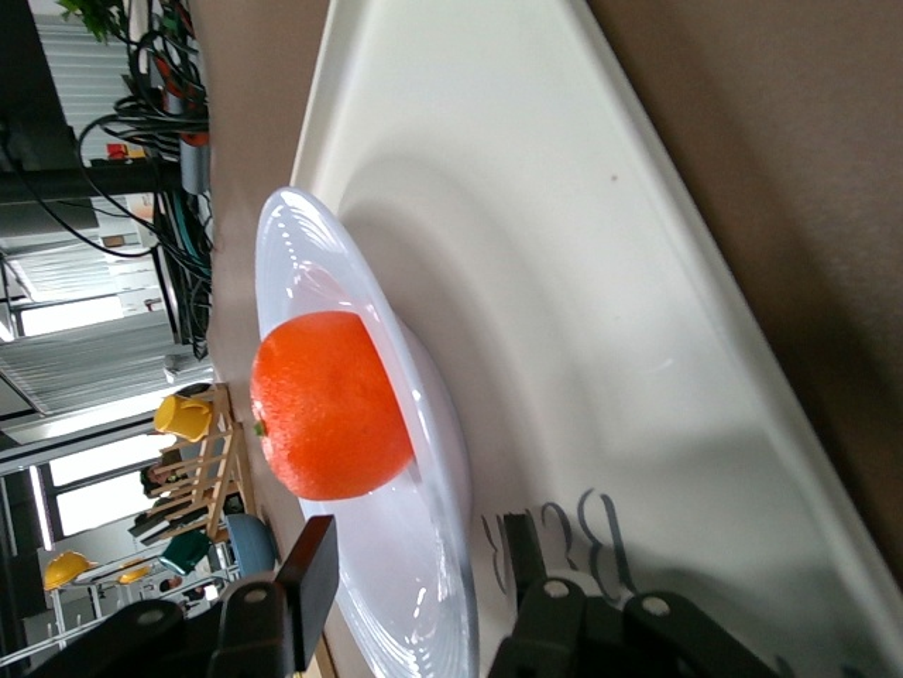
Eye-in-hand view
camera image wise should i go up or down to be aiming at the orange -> up
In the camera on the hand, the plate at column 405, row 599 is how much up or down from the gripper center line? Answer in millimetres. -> 67 down
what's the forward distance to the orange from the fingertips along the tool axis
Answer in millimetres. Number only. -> 24
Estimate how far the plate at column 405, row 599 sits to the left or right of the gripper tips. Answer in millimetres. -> 11 to the left
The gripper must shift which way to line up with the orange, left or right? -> left
